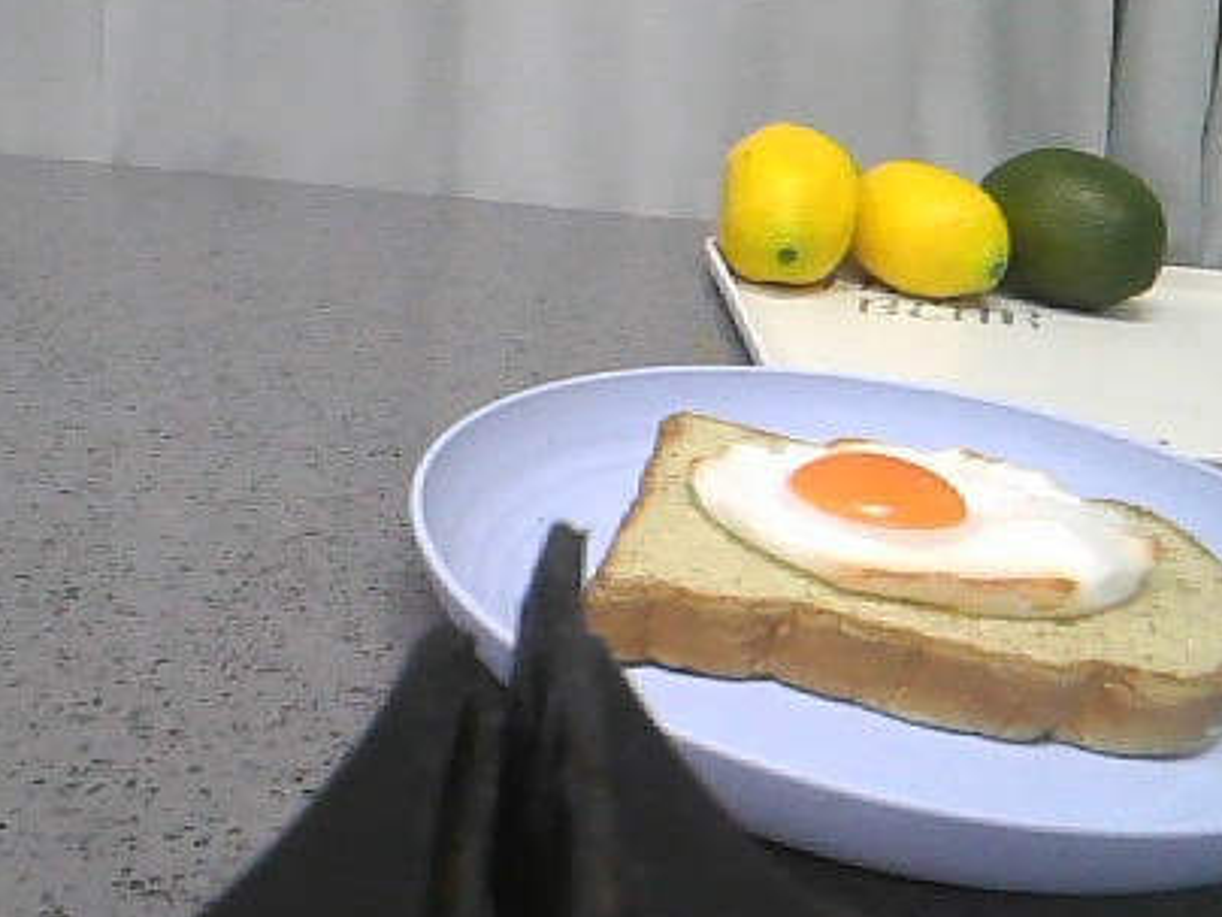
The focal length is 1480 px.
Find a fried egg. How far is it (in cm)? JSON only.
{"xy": [942, 528], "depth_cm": 33.4}
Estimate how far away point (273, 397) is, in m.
0.48
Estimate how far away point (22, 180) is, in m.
0.73
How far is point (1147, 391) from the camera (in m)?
0.56
